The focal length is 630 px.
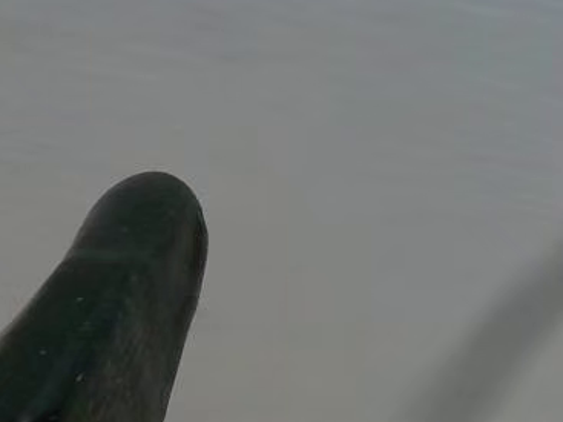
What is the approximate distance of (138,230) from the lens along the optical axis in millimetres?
84

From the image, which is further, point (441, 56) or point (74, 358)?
point (441, 56)

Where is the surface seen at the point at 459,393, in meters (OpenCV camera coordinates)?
(0.095, 0.097, 0.322)

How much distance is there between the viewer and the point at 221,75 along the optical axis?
0.768 feet

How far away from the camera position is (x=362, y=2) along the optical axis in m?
0.219

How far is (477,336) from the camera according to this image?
0.987 feet

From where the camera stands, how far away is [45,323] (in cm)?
6.6

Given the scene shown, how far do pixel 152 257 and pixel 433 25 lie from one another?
0.579 feet

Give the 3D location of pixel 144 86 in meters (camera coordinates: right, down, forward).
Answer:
(-0.050, -0.046, 0.237)

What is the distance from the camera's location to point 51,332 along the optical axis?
6.5cm

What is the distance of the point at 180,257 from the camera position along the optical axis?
8.9 centimetres

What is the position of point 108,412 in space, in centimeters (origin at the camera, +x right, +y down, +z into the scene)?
(-1.8, 2.1, 6.7)

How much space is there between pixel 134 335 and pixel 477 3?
0.192 meters

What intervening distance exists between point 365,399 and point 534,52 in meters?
0.195

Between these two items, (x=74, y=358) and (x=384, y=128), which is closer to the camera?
(x=74, y=358)

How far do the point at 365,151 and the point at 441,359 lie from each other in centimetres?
12.6

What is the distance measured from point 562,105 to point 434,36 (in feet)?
0.202

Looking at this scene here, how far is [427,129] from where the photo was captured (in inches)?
9.63

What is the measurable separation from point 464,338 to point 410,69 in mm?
143

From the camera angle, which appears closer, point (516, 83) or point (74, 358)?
point (74, 358)

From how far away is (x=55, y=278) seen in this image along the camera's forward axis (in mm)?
74
